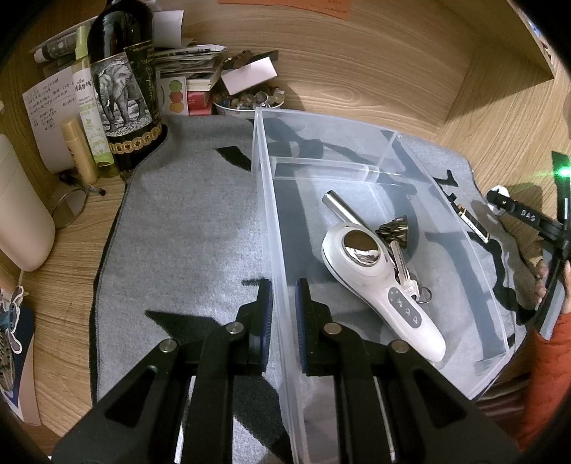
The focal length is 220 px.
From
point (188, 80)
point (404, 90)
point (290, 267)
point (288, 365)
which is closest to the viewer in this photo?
point (288, 365)

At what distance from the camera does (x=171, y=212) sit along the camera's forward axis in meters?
0.18

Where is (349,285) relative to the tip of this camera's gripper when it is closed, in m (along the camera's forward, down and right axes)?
(0.010, 0.001, 0.043)

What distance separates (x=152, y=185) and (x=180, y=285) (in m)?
0.12

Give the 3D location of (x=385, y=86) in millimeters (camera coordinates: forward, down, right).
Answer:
(333, -286, 197)

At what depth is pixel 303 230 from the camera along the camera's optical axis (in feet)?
0.64

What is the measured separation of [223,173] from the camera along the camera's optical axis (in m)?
0.22

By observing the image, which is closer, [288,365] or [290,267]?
[288,365]

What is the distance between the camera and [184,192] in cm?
20.0

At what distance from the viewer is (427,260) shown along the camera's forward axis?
173mm

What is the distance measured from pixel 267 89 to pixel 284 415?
378 millimetres

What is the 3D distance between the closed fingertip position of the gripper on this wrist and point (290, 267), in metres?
0.04

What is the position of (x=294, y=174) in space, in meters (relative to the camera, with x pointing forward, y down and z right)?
(0.235, -0.063, 0.009)

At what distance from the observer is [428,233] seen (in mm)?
171

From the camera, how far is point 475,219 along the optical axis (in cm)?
25.4

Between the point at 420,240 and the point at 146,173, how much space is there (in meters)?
0.28

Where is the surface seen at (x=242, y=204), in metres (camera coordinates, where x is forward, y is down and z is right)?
(0.202, -0.025, -0.041)

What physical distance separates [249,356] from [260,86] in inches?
13.21

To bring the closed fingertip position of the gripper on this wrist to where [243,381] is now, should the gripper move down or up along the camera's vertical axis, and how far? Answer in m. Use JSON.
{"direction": "down", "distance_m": 0.061}

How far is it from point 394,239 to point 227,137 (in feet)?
0.73

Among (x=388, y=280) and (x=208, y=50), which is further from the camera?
(x=208, y=50)

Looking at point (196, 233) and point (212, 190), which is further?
point (212, 190)

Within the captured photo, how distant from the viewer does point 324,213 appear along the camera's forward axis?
0.21 metres

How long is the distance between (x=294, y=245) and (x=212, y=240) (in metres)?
0.07

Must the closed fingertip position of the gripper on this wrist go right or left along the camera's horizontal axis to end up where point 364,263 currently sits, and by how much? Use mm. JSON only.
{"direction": "right", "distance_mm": 52}

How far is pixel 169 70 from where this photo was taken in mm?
173

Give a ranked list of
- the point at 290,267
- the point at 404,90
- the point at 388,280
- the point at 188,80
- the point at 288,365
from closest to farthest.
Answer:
the point at 288,365, the point at 388,280, the point at 290,267, the point at 188,80, the point at 404,90
